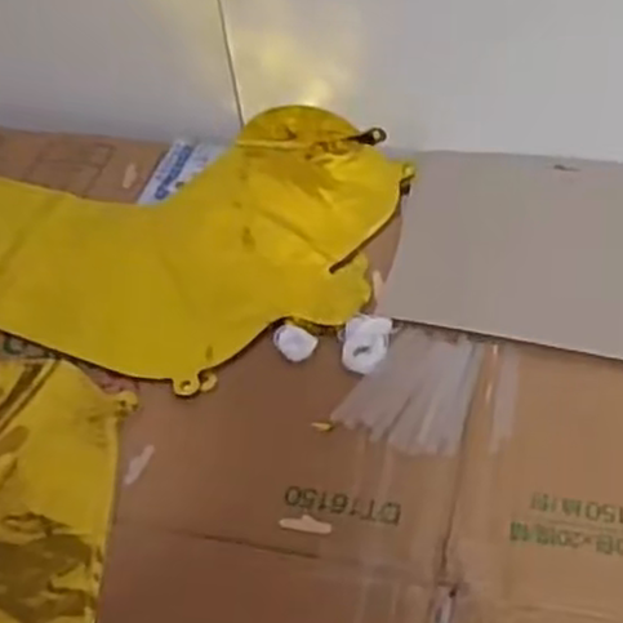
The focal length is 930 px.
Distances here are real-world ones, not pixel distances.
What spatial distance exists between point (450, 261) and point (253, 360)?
15.4 centimetres

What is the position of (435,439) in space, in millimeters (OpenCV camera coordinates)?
(70, 72, 519)

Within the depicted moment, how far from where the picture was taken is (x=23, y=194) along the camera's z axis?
27.20 inches

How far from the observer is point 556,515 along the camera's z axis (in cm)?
48.5

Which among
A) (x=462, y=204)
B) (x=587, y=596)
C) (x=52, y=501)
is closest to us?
(x=587, y=596)

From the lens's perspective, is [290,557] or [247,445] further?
[247,445]

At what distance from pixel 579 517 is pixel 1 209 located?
17.94 inches

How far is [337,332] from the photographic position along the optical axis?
1.892 ft

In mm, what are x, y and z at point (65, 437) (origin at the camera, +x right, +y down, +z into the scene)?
(-143, 74, 545)

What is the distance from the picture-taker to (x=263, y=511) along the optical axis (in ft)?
1.638

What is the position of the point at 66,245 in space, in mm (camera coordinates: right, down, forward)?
(-169, -45, 653)

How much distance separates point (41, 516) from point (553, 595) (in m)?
0.277

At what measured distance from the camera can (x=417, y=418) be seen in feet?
1.737

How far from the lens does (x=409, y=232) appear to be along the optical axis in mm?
627

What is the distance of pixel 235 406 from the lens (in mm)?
553

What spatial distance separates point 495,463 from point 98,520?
220 millimetres

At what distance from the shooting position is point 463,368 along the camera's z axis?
0.549 m

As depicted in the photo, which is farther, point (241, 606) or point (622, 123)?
point (622, 123)

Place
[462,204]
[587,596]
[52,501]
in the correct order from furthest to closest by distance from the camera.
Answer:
[462,204] → [52,501] → [587,596]

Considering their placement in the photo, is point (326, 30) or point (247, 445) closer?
point (247, 445)

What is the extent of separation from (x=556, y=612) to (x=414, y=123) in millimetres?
383

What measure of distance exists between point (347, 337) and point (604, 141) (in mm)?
281

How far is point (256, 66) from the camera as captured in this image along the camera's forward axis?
68.3cm
